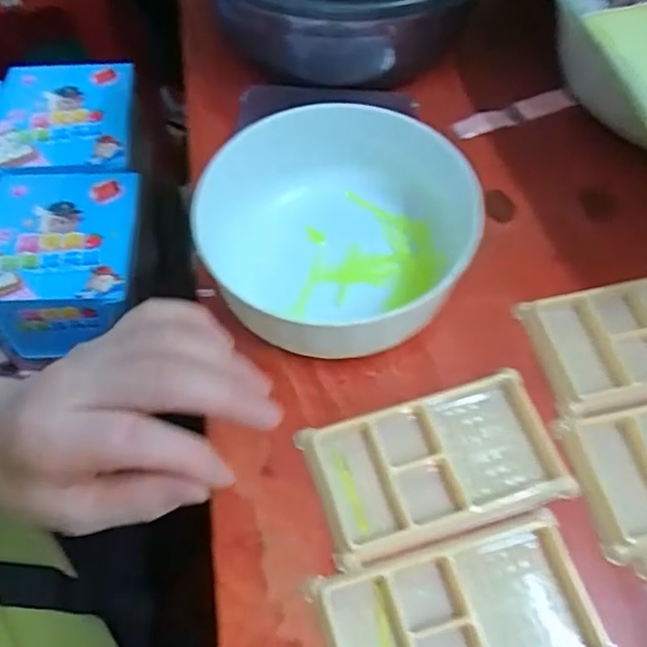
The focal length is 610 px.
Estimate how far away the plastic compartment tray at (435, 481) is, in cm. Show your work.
Endpoints: (322, 503), (547, 430)
Physical size ≈ 13.2 cm
Apparent size = √((547 − 322)² + (503 − 430)²) = 237 px
Distance from the camera = focal length × physical size / apparent size = 610 × 13.2 / 237 = 34.0 cm
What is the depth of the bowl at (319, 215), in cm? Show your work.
Endpoints: (189, 222), (485, 222)
Physical size ≈ 18.5 cm
Apparent size = 485 − 189 = 296 px
Distance from the camera = focal length × physical size / apparent size = 610 × 18.5 / 296 = 38.1 cm
